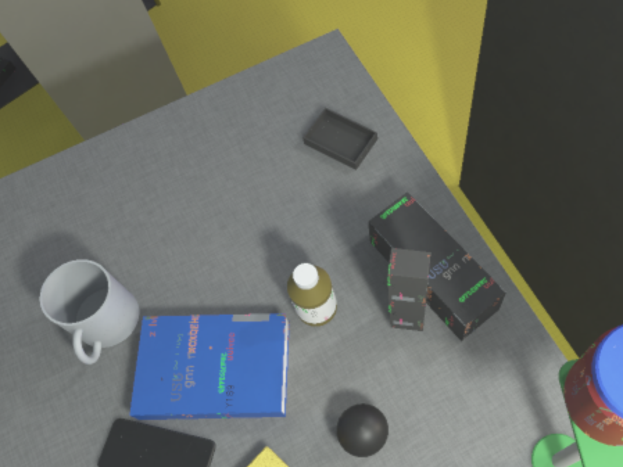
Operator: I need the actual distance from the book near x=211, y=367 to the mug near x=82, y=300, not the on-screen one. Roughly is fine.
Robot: about 23 cm
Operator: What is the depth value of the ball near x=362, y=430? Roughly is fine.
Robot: about 80 cm
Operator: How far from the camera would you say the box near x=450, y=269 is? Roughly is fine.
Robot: about 87 cm
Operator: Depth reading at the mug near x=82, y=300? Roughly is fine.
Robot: about 99 cm
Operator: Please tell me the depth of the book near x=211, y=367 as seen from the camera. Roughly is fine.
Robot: about 90 cm
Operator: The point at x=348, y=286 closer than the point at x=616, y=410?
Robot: nope
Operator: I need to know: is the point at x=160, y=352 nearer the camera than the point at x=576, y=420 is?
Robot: nope
